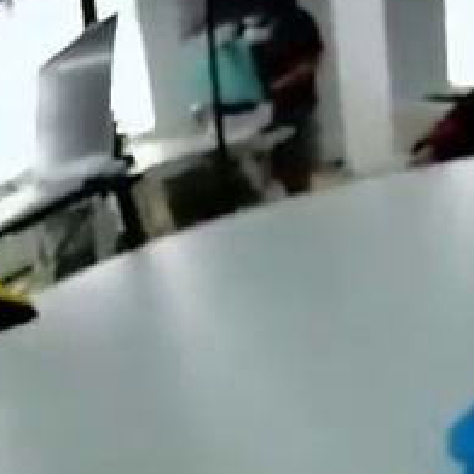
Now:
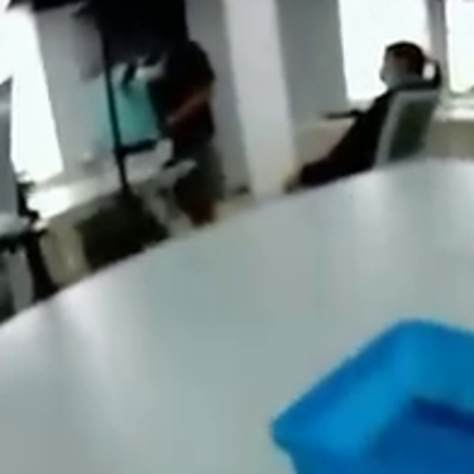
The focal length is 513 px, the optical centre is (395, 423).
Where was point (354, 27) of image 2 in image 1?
[458, 13]
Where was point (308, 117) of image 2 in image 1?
[409, 96]
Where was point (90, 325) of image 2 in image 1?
[185, 281]
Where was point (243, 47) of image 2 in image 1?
[345, 21]
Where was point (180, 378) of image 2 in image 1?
[296, 351]
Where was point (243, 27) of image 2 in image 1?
[346, 2]
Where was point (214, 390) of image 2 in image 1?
[338, 371]
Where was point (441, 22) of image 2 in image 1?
out of view
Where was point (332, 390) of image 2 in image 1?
out of view
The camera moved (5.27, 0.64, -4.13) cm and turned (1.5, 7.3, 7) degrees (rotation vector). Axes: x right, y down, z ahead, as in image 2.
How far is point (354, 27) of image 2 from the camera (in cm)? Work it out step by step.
Match in image 1: (458, 13)
Lens distortion: too large to triangulate
Estimated depth ≈ 368.7 cm
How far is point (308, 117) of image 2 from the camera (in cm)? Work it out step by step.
Match in image 1: (409, 96)
Lens distortion: too large to triangulate
Estimated depth ≈ 338.1 cm
